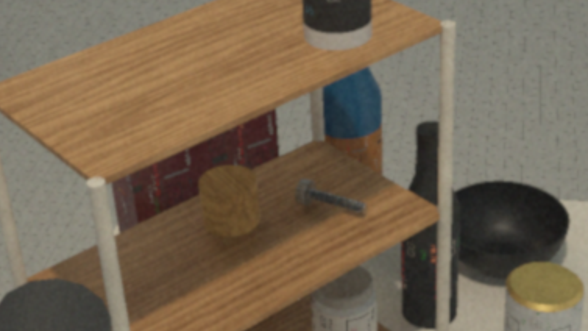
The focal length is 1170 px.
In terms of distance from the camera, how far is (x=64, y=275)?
1.033 m

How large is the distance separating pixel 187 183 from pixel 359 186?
192 millimetres

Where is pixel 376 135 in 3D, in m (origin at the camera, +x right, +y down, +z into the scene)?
(0.092, -0.034, 1.306)

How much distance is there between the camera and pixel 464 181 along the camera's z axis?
2.941m

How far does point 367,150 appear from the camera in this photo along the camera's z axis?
1.305 m

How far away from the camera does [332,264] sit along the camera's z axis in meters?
1.025

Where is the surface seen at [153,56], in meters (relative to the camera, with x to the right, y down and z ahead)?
(-0.115, -0.089, 0.957)

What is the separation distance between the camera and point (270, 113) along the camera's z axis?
1227mm

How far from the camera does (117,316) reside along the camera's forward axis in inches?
33.89

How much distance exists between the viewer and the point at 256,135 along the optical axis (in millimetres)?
1230

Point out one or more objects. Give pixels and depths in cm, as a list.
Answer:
- can (541, 327): 111.0 cm
- bowl (509, 227): 136.8 cm

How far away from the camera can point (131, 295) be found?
1004 millimetres
